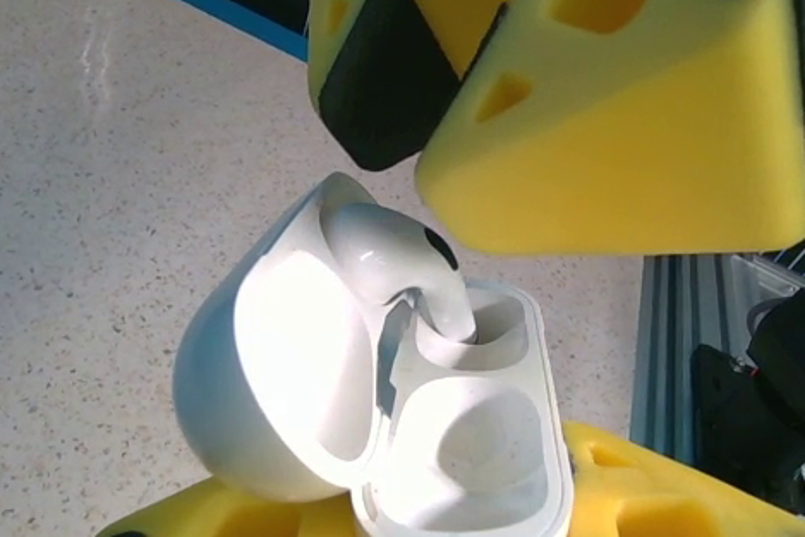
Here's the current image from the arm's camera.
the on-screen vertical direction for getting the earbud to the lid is down
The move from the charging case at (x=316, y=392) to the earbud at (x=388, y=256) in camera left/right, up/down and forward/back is 0.006 m right, 0.013 m up and 0.016 m forward.
